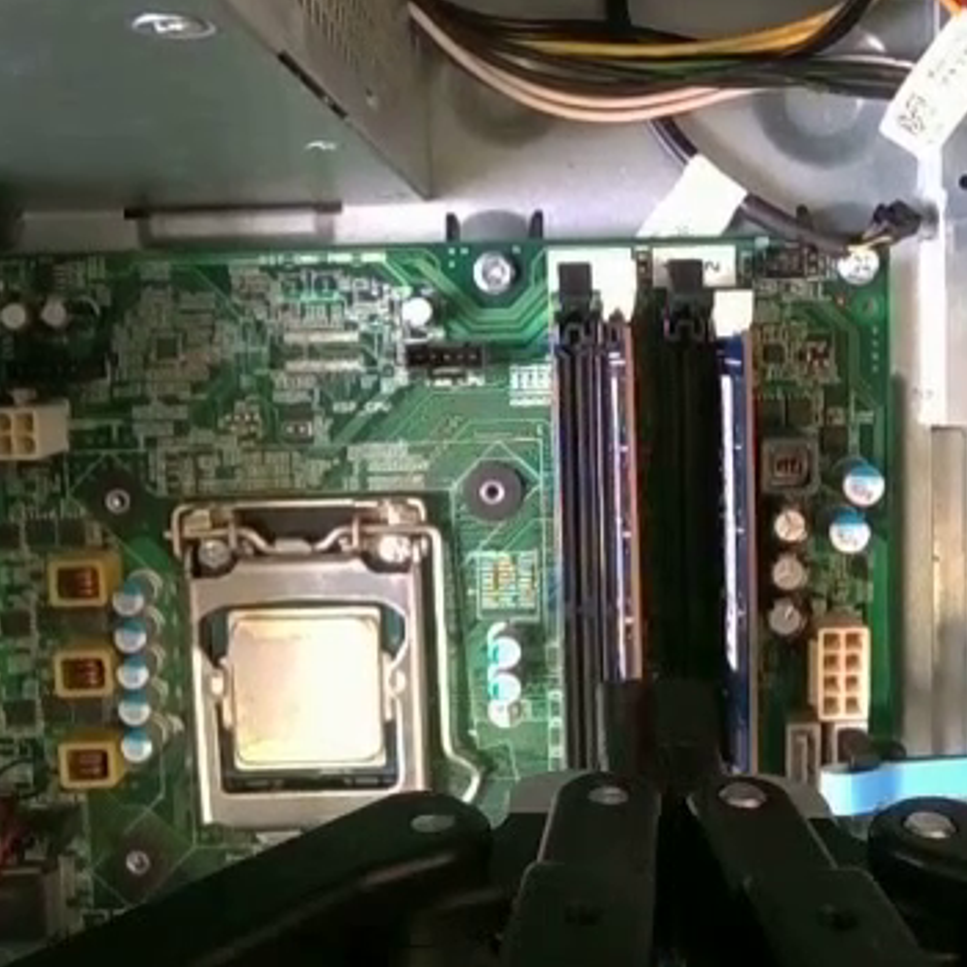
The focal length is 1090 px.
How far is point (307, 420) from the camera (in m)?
0.216
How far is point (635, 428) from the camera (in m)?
0.201
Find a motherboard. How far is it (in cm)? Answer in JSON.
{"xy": [114, 568], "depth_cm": 21.4}
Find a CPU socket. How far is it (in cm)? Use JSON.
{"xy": [318, 588], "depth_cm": 21.4}
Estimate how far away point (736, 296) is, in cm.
19.5
